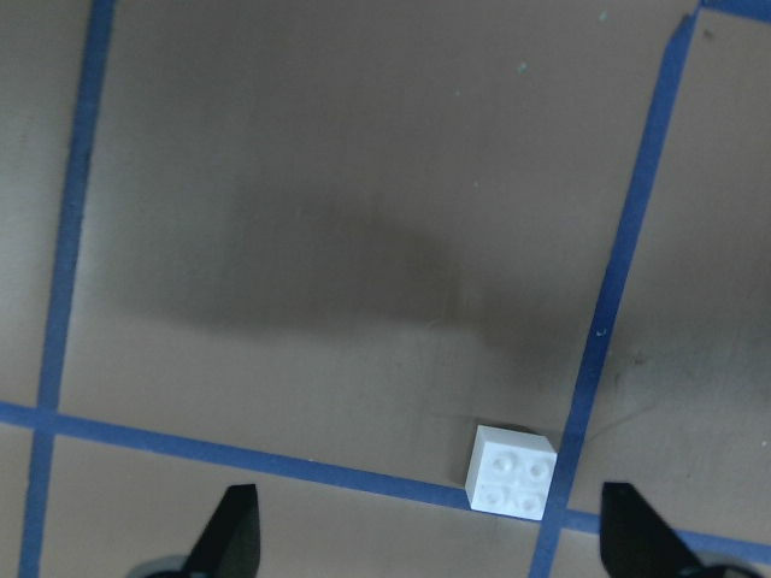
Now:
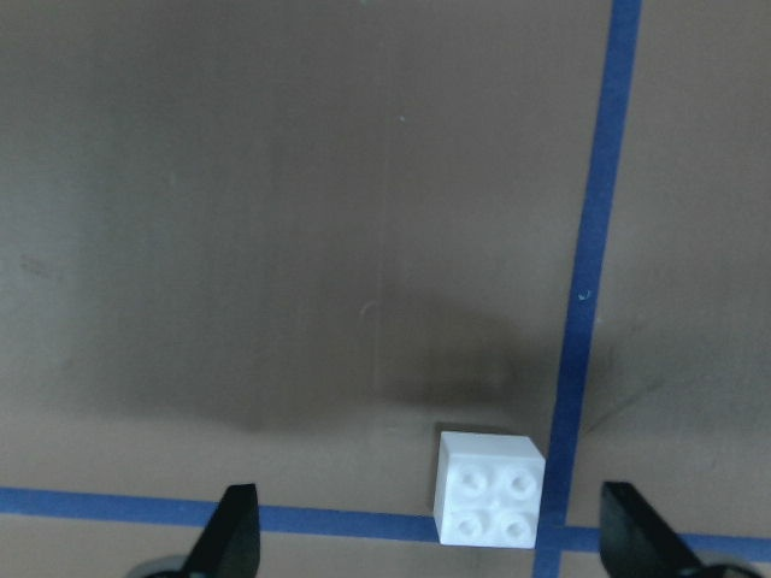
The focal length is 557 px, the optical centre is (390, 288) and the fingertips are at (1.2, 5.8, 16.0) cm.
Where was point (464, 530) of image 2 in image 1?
[490, 500]
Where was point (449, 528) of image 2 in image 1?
[479, 497]
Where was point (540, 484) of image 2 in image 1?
[551, 473]
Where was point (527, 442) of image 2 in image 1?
[544, 440]
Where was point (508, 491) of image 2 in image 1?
[527, 475]
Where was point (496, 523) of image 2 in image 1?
[515, 497]
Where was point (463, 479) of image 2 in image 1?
[493, 462]
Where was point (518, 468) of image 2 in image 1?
[536, 459]
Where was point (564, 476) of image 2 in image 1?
[570, 470]
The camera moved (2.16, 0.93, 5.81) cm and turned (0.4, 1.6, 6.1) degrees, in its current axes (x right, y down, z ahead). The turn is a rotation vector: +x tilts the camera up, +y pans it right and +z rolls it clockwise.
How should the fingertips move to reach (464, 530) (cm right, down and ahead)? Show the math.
Match in image 1: (490, 500)
Lens distortion: small
Corrected for the turn = (490, 500) rotated by (-0.4, -1.6, -6.1) degrees = (496, 492)
Disparity in y = 492 - 530 = -38 px
Pixels from centre = 492 - 288 = 204 px
Depth = (focal length * move down - pixels from centre * move ahead) / disparity = (557 * 0.93 - 204 * 5.81) / (-38) = (518.01 - 1185.24) / (-38) = -667.23 / (-38) = 17.6 cm
Right of the camera = (x - centre x) * depth / focal length = (464 - 390) * 17.6 / 557 = 2.3 cm
Down from the camera = (y - centre y) * depth / focal length = (530 - 288) * 17.6 / 557 = 7.6 cm
Offset = (right, down, depth) - fingertips = (2.3, 7.6, 17.6) - (1.2, 5.8, 16.0) = (1.1, 1.8, 1.6) cm
Between the fingers? no
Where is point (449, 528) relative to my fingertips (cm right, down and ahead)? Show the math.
Match in image 1: (479, 497)
Lens distortion: small
Corrected for the turn = (479, 497) rotated by (-0.4, -1.6, -6.1) degrees = (485, 491)
Disparity in y = 491 - 528 = -37 px
Pixels from centre = 491 - 288 = 203 px
Depth = (focal length * move down - pixels from centre * move ahead) / disparity = (557 * 0.93 - 203 * 5.81) / (-37) = (518.01 - 1179.43) / (-37) = -661.42 / (-37) = 17.9 cm
Right of the camera = (x - centre x) * depth / focal length = (449 - 390) * 17.9 / 557 = 1.9 cm
Down from the camera = (y - centre y) * depth / focal length = (528 - 288) * 17.9 / 557 = 7.7 cm
Offset = (right, down, depth) - fingertips = (1.9, 7.7, 17.9) - (1.2, 5.8, 16.0) = (0.7, 1.9, 1.9) cm
Between the fingers? no
